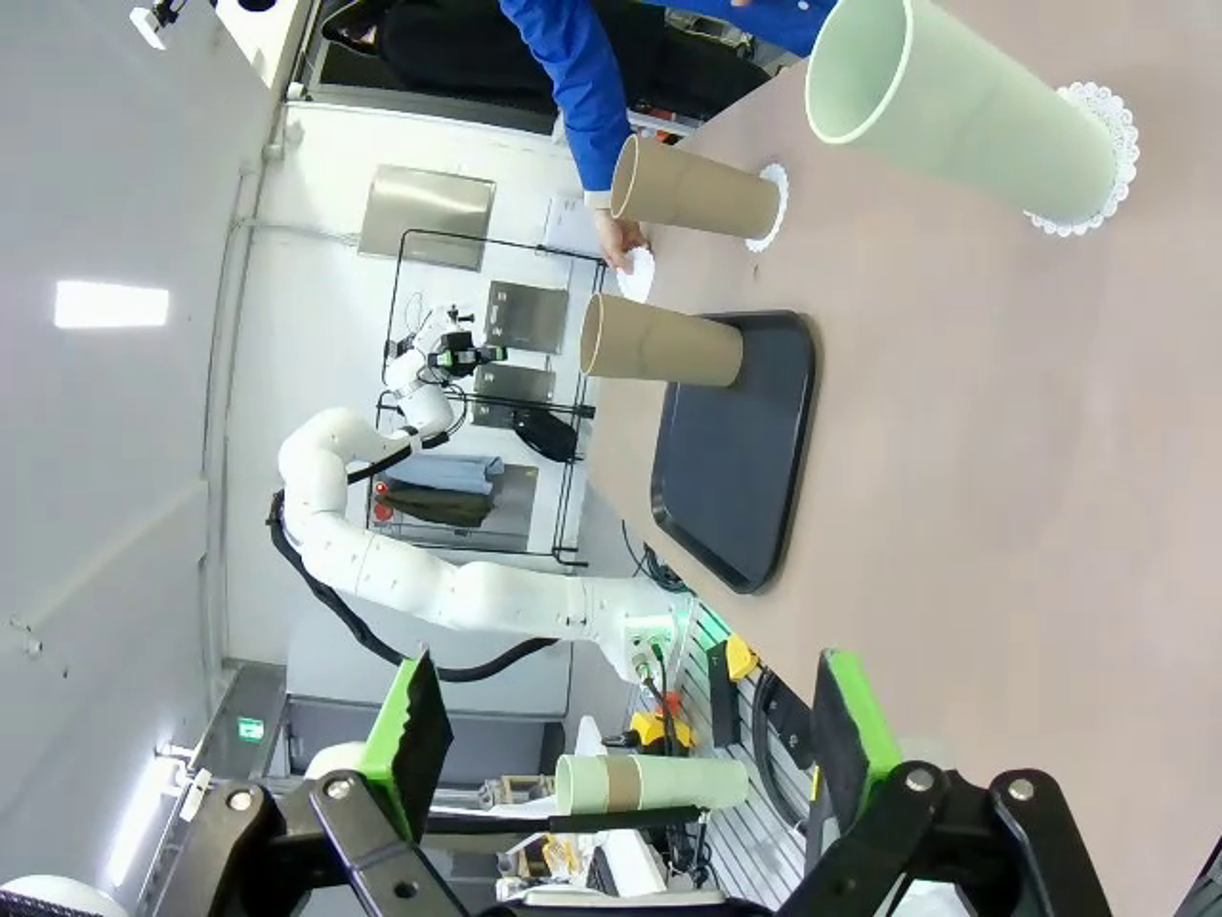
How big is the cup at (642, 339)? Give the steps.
Physical size ≈ 16.6 cm
Endpoints: (583, 332), (741, 352)
Apparent size = √((741 − 583)² + (352 − 332)²) = 159 px
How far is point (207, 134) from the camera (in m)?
2.655
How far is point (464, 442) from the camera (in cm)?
416.0
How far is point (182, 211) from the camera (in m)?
2.647
